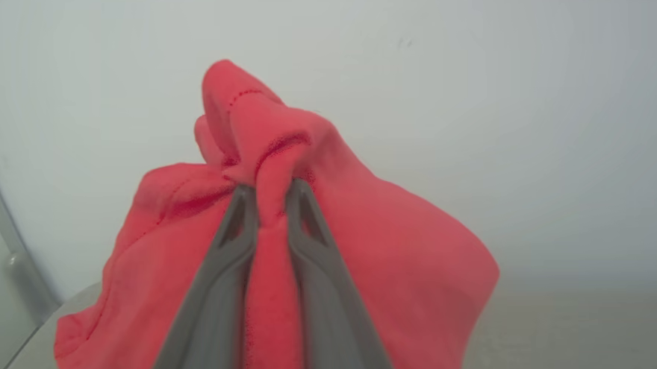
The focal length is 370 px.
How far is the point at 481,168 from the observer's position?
53.6cm

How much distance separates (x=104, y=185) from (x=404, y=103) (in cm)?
50.4

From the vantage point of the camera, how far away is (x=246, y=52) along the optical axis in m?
0.469

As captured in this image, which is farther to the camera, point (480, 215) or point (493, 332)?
point (480, 215)

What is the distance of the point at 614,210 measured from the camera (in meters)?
0.559

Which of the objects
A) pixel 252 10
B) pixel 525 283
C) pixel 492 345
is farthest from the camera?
pixel 525 283

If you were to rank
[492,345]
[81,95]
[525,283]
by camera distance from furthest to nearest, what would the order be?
[525,283], [81,95], [492,345]

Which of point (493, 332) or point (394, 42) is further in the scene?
point (394, 42)

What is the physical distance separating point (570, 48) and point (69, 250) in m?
0.881

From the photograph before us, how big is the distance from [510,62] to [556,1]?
8.1 centimetres

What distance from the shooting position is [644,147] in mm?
511

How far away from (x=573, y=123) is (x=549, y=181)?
8.7cm

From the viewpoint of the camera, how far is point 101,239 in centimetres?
64.8

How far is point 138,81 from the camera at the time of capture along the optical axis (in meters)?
0.494

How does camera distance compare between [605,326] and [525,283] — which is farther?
[525,283]

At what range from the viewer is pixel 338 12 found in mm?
443

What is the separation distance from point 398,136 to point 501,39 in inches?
6.68

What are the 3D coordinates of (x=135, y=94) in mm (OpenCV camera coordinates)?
(-285, -133, 504)

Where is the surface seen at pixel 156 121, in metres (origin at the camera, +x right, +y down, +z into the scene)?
(-0.261, -0.095, 0.524)

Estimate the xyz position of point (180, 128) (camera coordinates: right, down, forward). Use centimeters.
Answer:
(-22.4, -8.4, 52.7)

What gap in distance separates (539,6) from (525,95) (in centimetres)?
10.6

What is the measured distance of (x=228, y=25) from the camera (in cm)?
45.3

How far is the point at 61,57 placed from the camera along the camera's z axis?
18.87 inches
